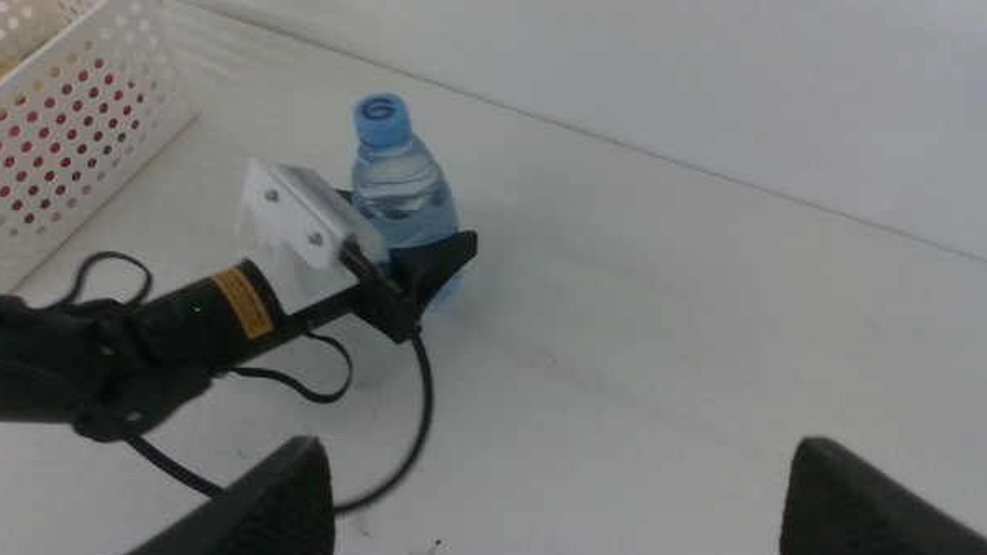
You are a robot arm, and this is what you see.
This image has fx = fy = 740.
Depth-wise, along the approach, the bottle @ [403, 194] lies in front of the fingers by 34.6 cm.
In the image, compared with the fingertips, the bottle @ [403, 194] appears higher.
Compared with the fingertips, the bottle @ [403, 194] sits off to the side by 7.6 cm to the left.
